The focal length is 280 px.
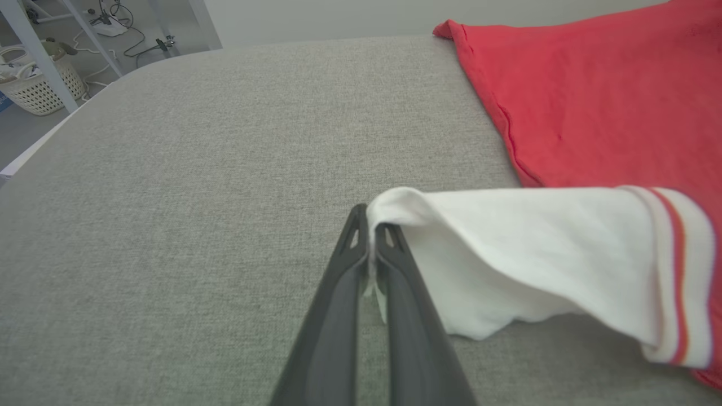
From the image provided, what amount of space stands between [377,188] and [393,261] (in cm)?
8.9

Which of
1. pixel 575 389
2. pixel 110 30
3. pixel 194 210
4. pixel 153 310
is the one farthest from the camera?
pixel 110 30

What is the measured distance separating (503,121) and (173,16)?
1956mm

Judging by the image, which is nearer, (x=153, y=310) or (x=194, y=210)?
(x=153, y=310)

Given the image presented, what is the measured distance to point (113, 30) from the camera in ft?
4.466

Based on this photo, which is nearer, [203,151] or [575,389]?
[575,389]

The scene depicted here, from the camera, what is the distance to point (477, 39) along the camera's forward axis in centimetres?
25.1

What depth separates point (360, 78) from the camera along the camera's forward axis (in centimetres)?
24.0

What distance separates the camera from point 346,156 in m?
0.179

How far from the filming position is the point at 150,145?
0.206m

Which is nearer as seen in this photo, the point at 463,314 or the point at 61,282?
the point at 463,314

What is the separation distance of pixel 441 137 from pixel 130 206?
204 mm

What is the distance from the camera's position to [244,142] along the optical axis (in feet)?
0.641

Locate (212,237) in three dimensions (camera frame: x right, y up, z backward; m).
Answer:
(-0.082, -0.024, -0.150)

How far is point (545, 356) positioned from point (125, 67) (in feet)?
5.272

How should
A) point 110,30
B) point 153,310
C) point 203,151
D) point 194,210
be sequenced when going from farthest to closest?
point 110,30, point 203,151, point 194,210, point 153,310

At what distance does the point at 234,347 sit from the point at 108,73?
148.7 centimetres

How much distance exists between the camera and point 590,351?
0.108 meters

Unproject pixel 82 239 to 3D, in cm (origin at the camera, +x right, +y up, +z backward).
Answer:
(-16.6, -2.8, -15.6)

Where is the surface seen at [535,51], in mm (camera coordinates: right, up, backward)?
(152, 125, -236)

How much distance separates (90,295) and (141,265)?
28 millimetres

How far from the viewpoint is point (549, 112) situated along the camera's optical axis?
0.191 m

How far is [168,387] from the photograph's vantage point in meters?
0.110
